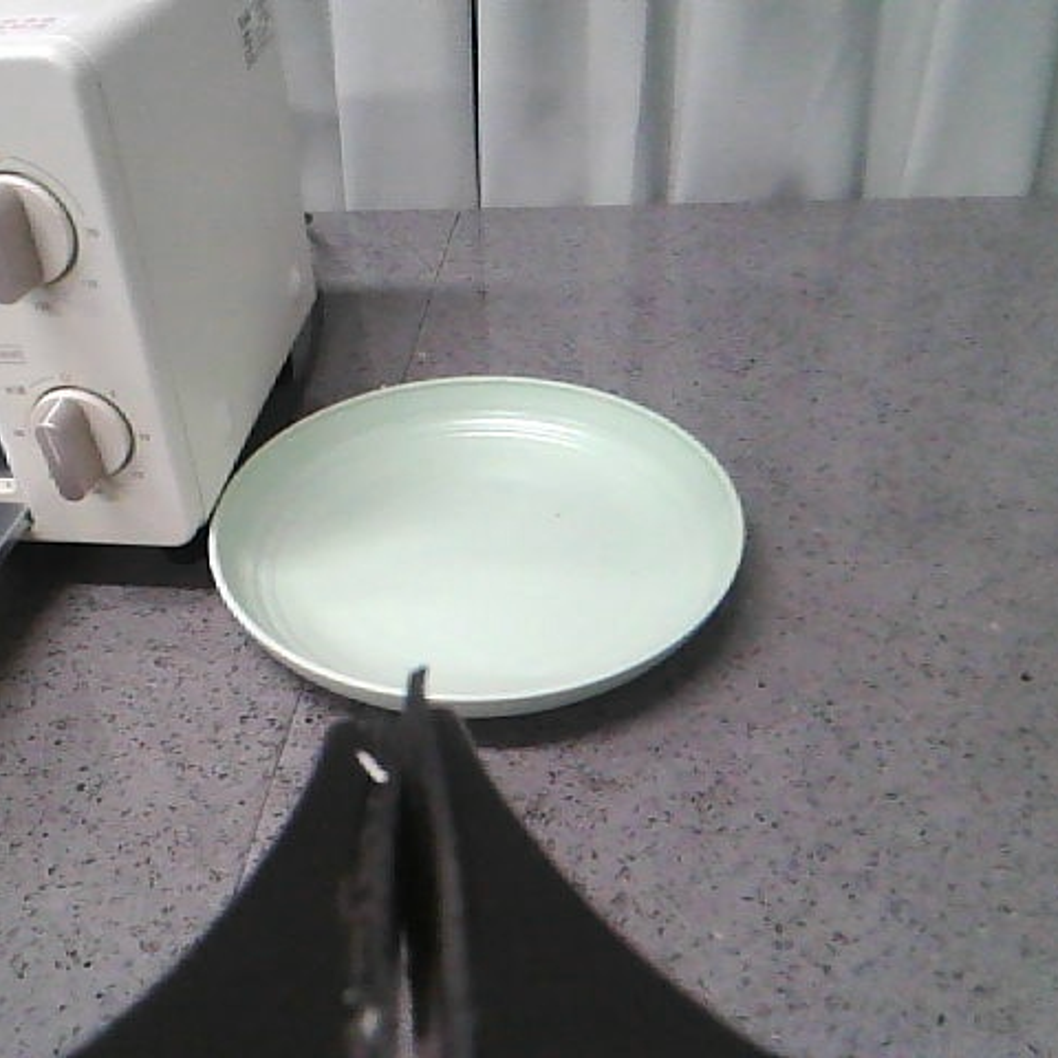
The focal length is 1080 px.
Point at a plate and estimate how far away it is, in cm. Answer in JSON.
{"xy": [527, 538], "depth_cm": 42.5}
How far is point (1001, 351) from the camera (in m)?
0.515
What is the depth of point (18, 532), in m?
0.403
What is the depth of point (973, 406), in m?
0.481
